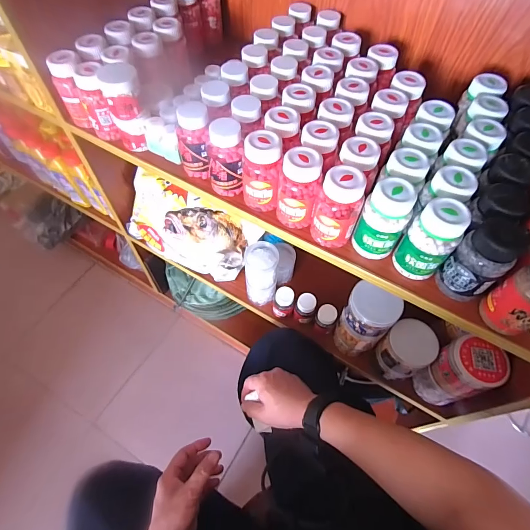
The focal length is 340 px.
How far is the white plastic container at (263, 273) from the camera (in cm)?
68.2
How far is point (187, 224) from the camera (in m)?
0.705
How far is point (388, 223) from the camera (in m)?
0.382
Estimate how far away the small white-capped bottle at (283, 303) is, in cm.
69.3
